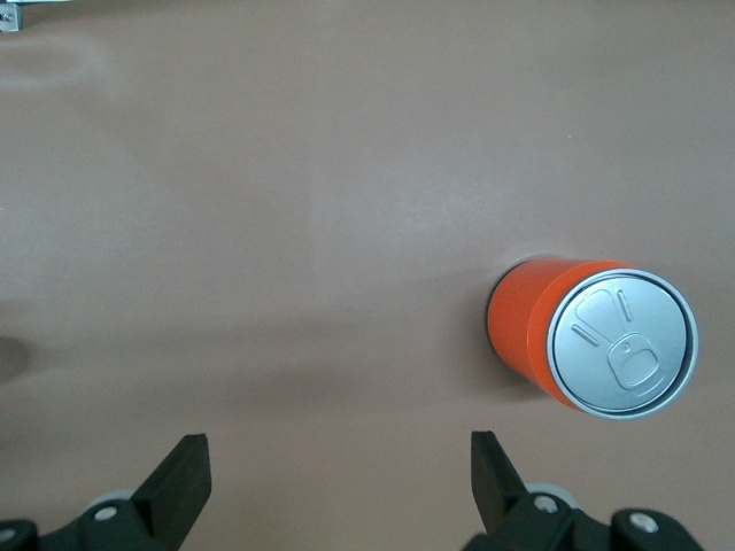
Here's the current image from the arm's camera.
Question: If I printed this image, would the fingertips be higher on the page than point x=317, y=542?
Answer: yes

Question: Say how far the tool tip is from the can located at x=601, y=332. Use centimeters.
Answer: ~40.5 centimeters

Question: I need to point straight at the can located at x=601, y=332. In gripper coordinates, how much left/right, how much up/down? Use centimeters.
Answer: 26.2 centimeters right, then 3.5 centimeters down

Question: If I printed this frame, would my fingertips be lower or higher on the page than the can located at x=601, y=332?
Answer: lower

